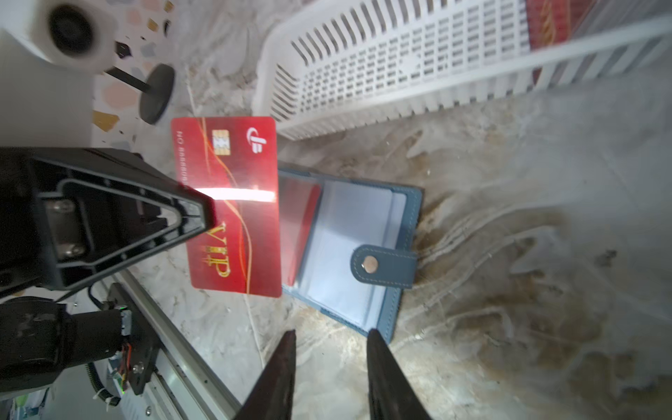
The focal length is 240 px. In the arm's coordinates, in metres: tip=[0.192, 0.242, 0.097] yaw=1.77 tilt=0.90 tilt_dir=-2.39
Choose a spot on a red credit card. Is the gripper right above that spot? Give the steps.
Red credit card: pixel (225, 149)
Going straight down, the gripper lands at: (393, 316)
Error right in the image: about -0.039 m
Error up in the image: about 0.079 m
Image right, in the arm's axes = (cos(yaw), sin(yaw)) = (cos(1.77), sin(1.77)) = (-0.198, 0.980)
Image up, in the arm's axes = (-sin(yaw), cos(yaw)) = (-0.980, -0.198)
Move = error right * image right + error up * image up = -0.039 * (-0.198, 0.980) + 0.079 * (-0.980, -0.198) = (-0.070, -0.054) m
Goal = tip + move = (0.192, 0.242) + (-0.070, -0.054) = (0.122, 0.188) m
Distance to move = sqrt((-0.070)^2 + (-0.054)^2) = 0.088 m
Lined up (within 0.02 m)? 0.088 >= 0.02, so no
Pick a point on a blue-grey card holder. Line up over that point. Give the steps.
Blue-grey card holder: pixel (397, 261)
Going straight down, the gripper lands at: (393, 316)
Error right in the image: about 0.013 m
Error up in the image: about 0.032 m
Image right, in the arm's axes = (cos(yaw), sin(yaw)) = (cos(1.77), sin(1.77)) = (-0.198, 0.980)
Image up, in the arm's axes = (-sin(yaw), cos(yaw)) = (-0.980, -0.198)
Move = error right * image right + error up * image up = 0.013 * (-0.198, 0.980) + 0.032 * (-0.980, -0.198) = (-0.034, 0.006) m
Goal = tip + move = (0.192, 0.242) + (-0.034, 0.006) = (0.158, 0.248) m
Distance to move = sqrt((-0.034)^2 + 0.006^2) = 0.035 m
Lined up before the move (within 0.02 m)? 0.035 >= 0.02, so no
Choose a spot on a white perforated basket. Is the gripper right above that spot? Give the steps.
White perforated basket: pixel (369, 62)
Going straight down, the gripper lands at: (393, 316)
Error right in the image: about -0.004 m
Error up in the image: about 0.196 m
Image right, in the arm's axes = (cos(yaw), sin(yaw)) = (cos(1.77), sin(1.77)) = (-0.198, 0.980)
Image up, in the arm's axes = (-sin(yaw), cos(yaw)) = (-0.980, -0.198)
Move = error right * image right + error up * image up = -0.004 * (-0.198, 0.980) + 0.196 * (-0.980, -0.198) = (-0.191, -0.043) m
Goal = tip + move = (0.192, 0.242) + (-0.191, -0.043) = (0.001, 0.199) m
Distance to move = sqrt((-0.191)^2 + (-0.043)^2) = 0.196 m
Lined up (within 0.02 m)? 0.196 >= 0.02, so no
